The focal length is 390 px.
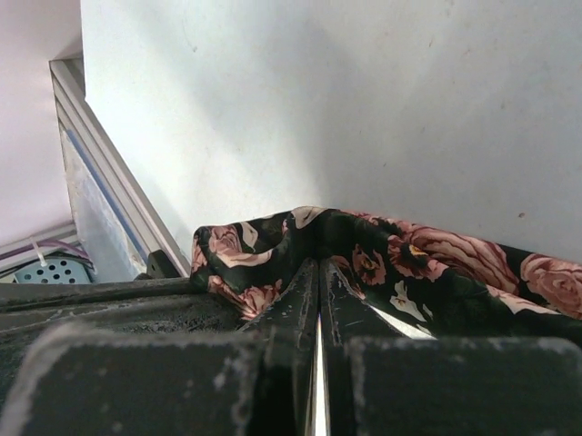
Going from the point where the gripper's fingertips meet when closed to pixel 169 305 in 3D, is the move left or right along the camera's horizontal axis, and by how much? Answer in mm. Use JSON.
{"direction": "left", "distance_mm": 44}

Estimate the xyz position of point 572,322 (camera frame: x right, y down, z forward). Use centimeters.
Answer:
(6.7, 2.5, 8.8)

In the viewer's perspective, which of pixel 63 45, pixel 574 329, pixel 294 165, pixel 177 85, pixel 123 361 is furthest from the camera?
pixel 63 45

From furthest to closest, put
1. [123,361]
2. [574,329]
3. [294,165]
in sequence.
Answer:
[294,165], [574,329], [123,361]

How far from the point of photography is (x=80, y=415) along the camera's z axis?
32mm

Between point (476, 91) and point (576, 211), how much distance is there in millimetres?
38

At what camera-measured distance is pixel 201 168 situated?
0.741 ft

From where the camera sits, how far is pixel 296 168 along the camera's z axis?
0.16m

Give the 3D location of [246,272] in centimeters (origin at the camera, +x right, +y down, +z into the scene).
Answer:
(-1.3, 1.6, 11.4)

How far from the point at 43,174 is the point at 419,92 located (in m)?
0.51

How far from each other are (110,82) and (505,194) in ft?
0.90

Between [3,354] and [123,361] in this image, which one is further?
[3,354]

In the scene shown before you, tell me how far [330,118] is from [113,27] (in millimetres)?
186

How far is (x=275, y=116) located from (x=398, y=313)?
0.299 ft

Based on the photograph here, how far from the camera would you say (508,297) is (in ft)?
0.32

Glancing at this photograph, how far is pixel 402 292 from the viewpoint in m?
0.12

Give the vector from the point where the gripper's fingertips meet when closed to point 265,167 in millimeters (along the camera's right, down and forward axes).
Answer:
(-22, -41, 29)

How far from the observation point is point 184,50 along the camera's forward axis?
0.20 meters

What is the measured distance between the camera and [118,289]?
4.61 inches

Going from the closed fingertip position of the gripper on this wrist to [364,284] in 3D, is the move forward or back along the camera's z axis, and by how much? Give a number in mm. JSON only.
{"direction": "back", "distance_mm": 21}

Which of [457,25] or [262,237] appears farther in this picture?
[262,237]

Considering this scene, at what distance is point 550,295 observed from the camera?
0.305 ft

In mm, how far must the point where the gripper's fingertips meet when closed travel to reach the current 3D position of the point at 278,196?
43

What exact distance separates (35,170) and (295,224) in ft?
1.52

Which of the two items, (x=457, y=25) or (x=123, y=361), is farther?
(x=457, y=25)

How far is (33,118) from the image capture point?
1.388ft

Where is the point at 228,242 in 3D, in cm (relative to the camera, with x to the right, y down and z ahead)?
(-1.8, 0.7, 11.7)
